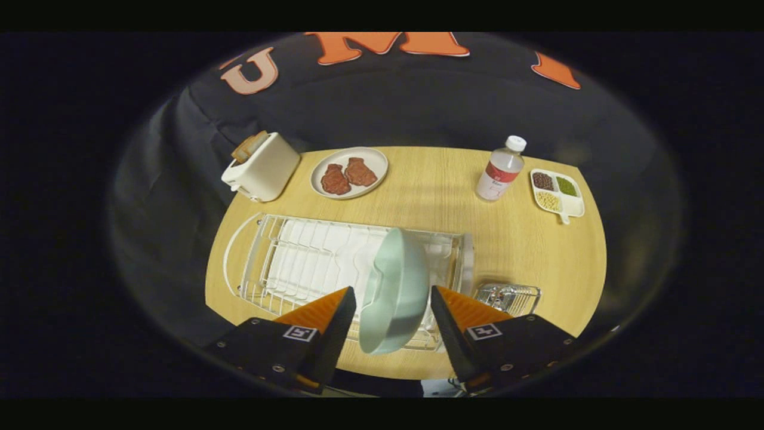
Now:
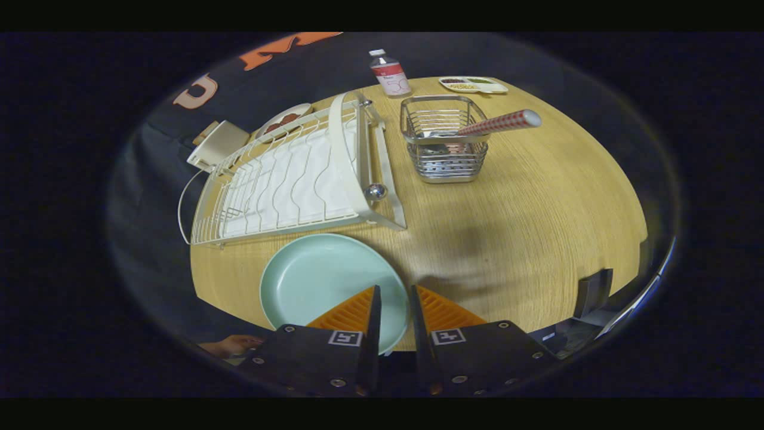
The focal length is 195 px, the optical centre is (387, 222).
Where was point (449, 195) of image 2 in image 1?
hidden
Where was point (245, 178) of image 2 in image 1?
[298, 237]
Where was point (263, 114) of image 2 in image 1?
[323, 139]
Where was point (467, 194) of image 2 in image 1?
hidden
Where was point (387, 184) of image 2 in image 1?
hidden
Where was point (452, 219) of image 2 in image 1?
hidden
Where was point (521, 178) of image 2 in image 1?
hidden
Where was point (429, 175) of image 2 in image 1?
hidden
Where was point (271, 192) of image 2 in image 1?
[333, 281]
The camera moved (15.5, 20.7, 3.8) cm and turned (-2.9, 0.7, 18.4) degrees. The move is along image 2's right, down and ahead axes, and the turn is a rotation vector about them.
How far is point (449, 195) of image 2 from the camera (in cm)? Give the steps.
Match in image 1: hidden, so can't triangulate
Estimated depth: about 22.2 cm
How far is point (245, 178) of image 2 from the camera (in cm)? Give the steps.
Match in image 1: (298, 237)
Lens distortion: too large to triangulate
Estimated depth: about 37.1 cm
